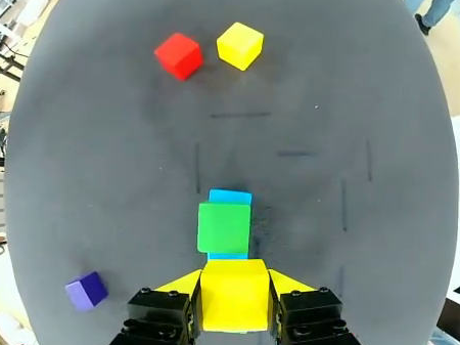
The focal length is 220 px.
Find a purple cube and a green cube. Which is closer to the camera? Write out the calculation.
Purple cube: at (87, 291), depth ~ 15.1 cm
Green cube: at (223, 222), depth ~ 12.3 cm
Depths: 12.3 < 15.1
Closer to the camera: green cube
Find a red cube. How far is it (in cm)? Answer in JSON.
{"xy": [178, 53], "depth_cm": 15.0}
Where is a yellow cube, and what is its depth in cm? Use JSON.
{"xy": [239, 43], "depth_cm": 15.0}
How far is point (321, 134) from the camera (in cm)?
18.0
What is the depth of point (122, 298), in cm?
17.9
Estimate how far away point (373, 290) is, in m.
0.182
